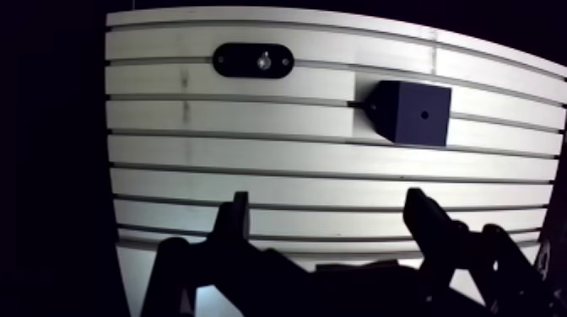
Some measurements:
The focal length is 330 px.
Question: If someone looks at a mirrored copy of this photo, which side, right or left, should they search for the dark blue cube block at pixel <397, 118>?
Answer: left

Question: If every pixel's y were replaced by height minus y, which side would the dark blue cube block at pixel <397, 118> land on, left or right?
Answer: right

